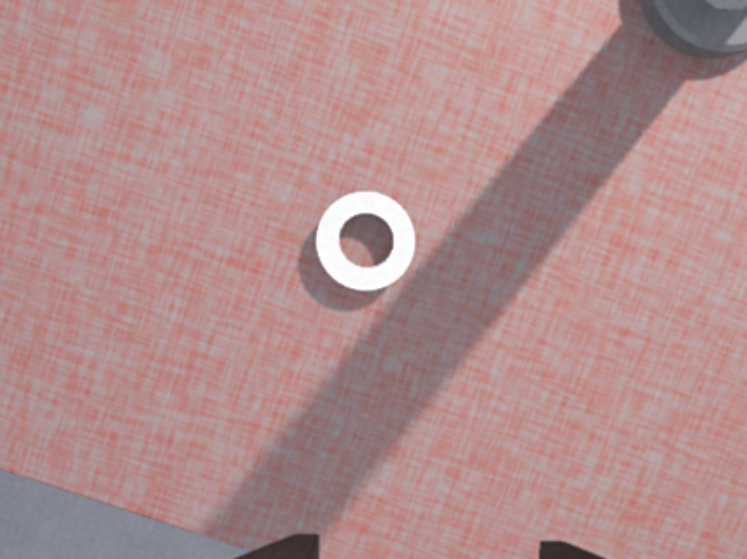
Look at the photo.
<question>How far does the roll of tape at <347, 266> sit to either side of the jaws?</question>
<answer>0.035 meters left</answer>
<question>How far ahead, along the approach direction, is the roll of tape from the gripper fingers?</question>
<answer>Approx. 0.226 meters</answer>
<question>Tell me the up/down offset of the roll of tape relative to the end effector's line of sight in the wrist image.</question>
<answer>0.050 meters up</answer>
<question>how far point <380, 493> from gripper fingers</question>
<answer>Approx. 0.263 meters</answer>
